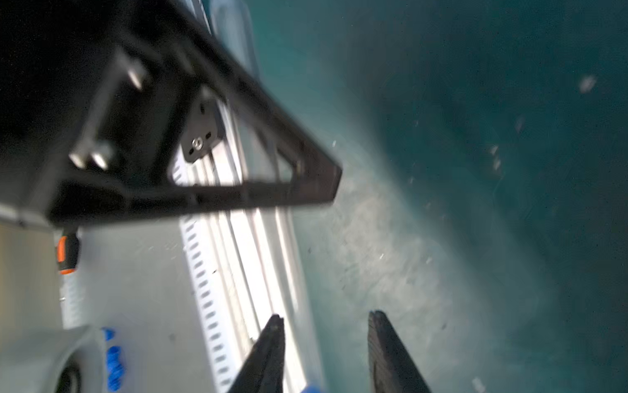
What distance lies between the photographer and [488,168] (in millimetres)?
176

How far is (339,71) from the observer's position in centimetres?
23.1

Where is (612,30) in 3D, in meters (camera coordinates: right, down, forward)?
(0.162, -0.084, 0.140)

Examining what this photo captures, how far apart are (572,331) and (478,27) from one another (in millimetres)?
179

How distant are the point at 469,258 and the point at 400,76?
12.9cm

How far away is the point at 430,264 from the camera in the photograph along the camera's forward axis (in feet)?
0.655

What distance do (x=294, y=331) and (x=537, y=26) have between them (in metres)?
0.282

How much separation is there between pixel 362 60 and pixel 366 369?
23.1cm

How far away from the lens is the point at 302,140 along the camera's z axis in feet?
0.300

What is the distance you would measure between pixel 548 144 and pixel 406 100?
9.0 centimetres

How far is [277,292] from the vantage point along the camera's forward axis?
0.911 feet

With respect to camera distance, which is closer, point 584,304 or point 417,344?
point 584,304

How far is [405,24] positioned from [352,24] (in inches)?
1.79

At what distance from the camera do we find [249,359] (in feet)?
0.268

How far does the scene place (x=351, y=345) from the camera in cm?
23.7

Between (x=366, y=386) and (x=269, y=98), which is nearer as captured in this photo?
(x=269, y=98)

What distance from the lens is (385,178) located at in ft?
0.701

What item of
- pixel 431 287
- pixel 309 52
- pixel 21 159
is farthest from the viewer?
pixel 309 52

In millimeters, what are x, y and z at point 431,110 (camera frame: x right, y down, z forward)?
(84, -58, 193)

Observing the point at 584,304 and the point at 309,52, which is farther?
the point at 309,52

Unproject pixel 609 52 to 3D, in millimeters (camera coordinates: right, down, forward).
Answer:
(160, -73, 142)

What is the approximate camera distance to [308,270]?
25.9 cm

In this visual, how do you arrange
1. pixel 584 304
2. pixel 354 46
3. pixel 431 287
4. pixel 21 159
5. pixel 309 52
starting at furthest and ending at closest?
pixel 309 52
pixel 354 46
pixel 431 287
pixel 584 304
pixel 21 159
